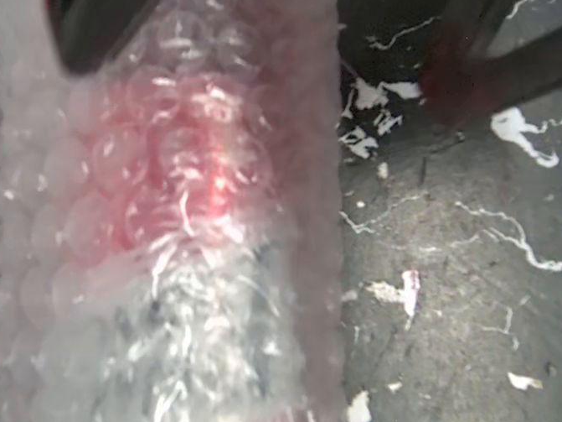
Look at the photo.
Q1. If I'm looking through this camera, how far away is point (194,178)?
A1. 8.9 cm

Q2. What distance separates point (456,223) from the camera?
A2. 15.9 cm

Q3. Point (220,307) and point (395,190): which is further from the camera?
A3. point (395,190)

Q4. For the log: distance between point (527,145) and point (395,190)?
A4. 3.8 cm

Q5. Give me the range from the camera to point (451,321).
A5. 15.4 cm

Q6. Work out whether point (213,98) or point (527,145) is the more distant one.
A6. point (527,145)

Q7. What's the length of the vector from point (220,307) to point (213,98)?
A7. 3.2 cm

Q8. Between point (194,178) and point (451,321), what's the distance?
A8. 9.2 cm

